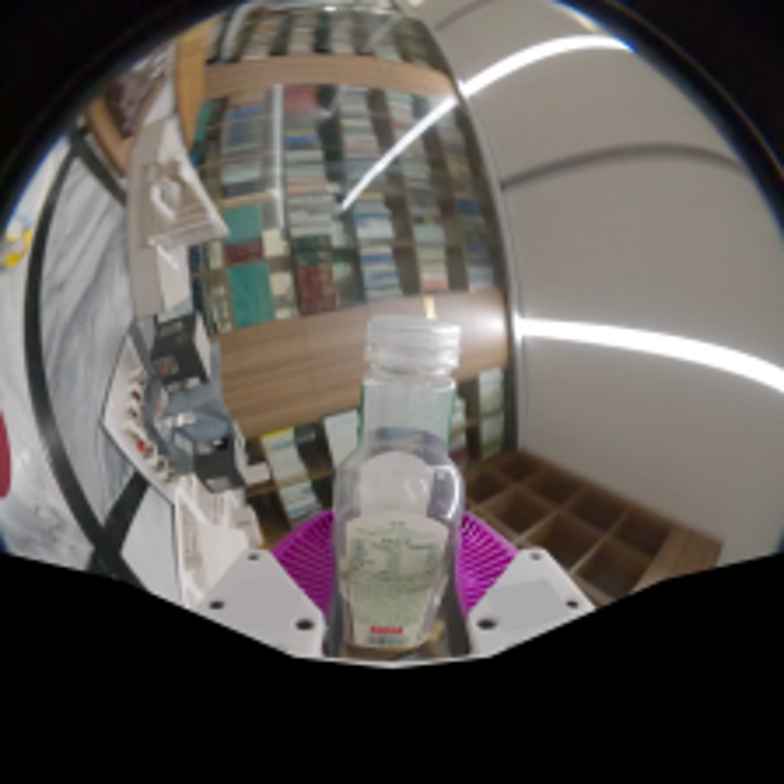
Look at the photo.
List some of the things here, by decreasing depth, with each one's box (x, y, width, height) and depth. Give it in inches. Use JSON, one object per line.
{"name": "bookshelf", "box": [189, 10, 325, 532], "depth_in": 119.3}
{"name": "wooden compartment shelf", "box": [525, 469, 56, 35], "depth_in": 107.4}
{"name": "wooden compartment shelf", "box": [480, 486, 73, 50], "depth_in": 103.6}
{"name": "wooden compartment shelf", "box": [570, 490, 56, 42], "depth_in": 89.7}
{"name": "wooden compartment shelf", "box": [525, 511, 77, 59], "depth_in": 83.2}
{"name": "dark red book", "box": [298, 266, 38, 49], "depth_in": 80.5}
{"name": "teal book", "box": [228, 262, 48, 67], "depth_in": 72.0}
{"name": "dark red book", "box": [224, 242, 38, 20], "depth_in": 70.2}
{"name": "teal book", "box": [224, 203, 38, 42], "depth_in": 66.7}
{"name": "black box", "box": [192, 430, 56, 64], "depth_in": 19.5}
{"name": "black box", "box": [150, 312, 60, 80], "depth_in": 17.0}

